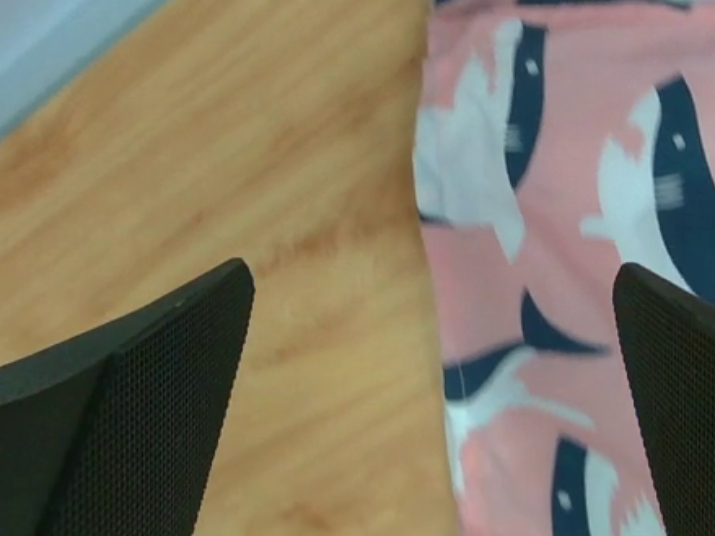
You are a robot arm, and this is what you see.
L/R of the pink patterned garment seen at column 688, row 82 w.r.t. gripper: right
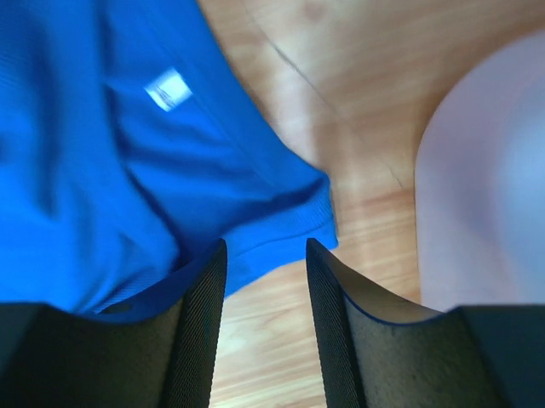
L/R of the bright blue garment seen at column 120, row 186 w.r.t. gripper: left
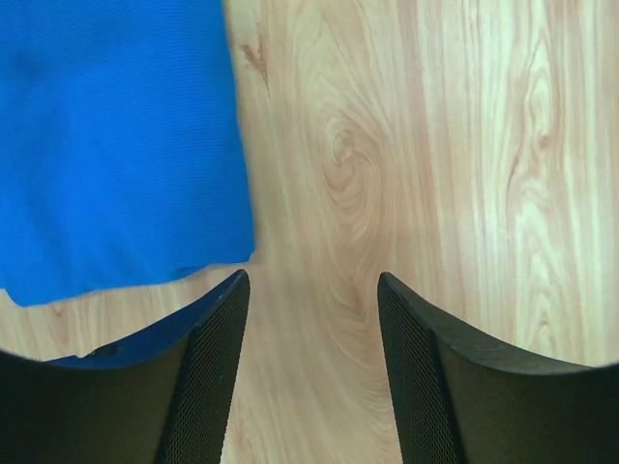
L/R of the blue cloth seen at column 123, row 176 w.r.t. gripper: left
